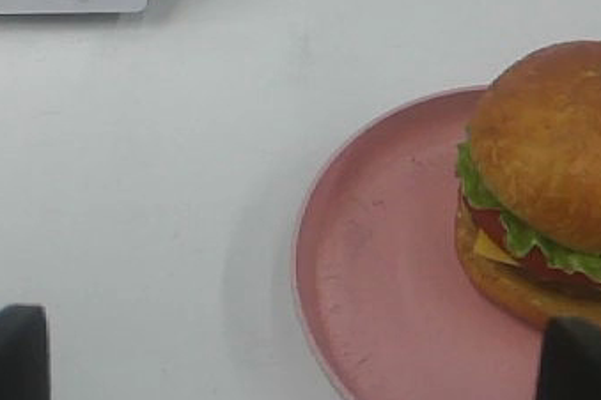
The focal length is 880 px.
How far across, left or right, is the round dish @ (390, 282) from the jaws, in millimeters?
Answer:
About 46 mm to the right, I think.
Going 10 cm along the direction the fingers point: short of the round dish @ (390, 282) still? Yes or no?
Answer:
yes
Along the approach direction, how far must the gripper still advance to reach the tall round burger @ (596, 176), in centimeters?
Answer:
About 19.7 cm, forward only.
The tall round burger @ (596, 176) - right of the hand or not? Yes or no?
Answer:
yes
